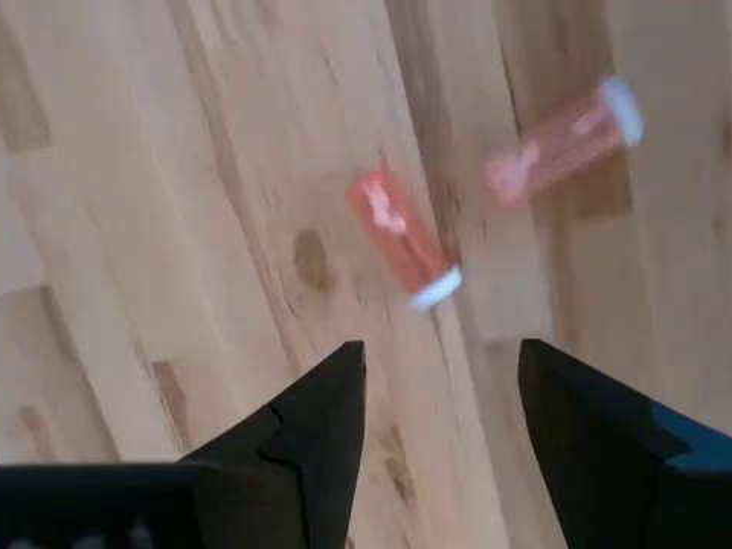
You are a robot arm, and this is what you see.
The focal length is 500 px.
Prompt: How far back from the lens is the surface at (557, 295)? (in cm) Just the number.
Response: 22.5

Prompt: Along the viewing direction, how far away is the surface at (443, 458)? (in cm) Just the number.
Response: 26.1

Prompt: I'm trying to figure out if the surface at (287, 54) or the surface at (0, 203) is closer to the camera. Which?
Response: surface at (287, 54)

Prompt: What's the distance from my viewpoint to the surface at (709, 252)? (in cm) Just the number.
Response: 20.5

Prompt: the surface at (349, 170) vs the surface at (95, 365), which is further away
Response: surface at (95, 365)

